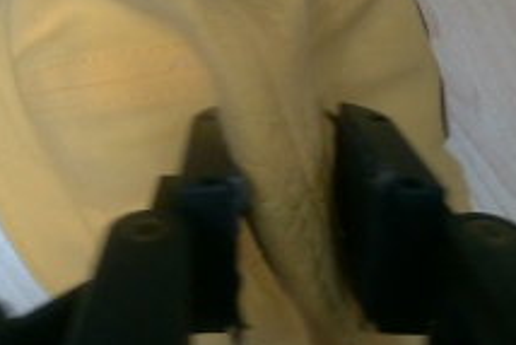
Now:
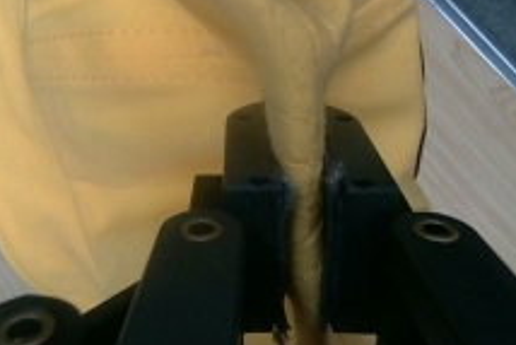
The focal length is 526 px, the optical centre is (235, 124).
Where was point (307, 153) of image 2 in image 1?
moved
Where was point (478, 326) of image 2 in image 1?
on the gripper
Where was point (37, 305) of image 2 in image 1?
on the gripper
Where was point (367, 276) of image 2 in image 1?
on the gripper
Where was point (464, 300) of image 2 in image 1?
on the gripper
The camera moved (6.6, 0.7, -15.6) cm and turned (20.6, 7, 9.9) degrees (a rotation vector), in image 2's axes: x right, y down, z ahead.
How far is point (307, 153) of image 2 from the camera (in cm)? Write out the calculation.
In image 1: it moved, so can't triangulate
Estimated depth ≈ 8.9 cm
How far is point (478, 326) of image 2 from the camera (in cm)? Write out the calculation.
In image 1: it moves with the camera, so can't triangulate
Estimated depth ≈ 5.5 cm
